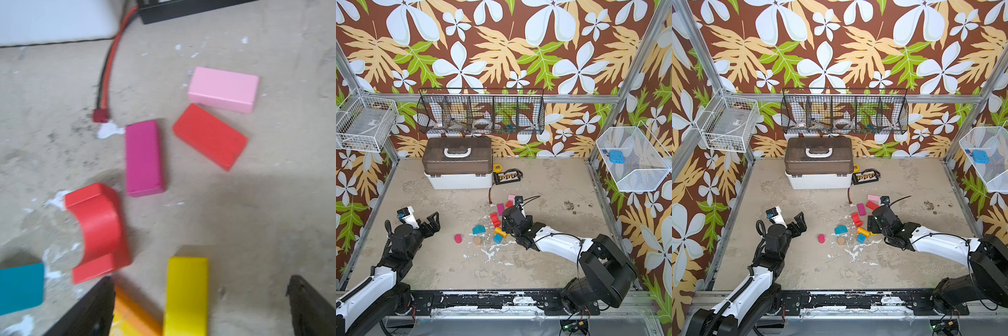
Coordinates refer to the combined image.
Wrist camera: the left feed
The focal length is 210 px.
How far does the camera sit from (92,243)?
17.6cm

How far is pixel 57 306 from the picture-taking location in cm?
17.9

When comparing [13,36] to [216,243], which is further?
[13,36]

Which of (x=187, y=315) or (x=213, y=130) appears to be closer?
(x=187, y=315)

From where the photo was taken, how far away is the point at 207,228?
0.17m

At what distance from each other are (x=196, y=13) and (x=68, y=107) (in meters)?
0.17

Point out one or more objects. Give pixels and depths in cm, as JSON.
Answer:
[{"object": "orange cylinder", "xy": [133, 331], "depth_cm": 14.6}, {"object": "magenta bar", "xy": [144, 158], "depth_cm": 18.3}, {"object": "yellow bar", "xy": [186, 303], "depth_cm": 14.2}, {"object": "red arch", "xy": [99, 233], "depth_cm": 17.7}]

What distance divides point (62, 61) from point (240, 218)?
0.25m

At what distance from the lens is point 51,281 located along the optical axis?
186 mm

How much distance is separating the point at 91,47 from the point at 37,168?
140 millimetres

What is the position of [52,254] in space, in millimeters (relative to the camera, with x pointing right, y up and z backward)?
(-95, -68, -194)

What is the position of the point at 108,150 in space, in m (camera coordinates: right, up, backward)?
(-0.054, 0.015, -0.211)

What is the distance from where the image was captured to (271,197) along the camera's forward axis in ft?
0.53

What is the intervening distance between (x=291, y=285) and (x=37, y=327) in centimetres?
19.0

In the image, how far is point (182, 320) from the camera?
0.14m

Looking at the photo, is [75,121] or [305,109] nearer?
[305,109]

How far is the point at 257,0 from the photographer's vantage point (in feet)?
0.74

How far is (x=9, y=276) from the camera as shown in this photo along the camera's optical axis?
17.8 cm
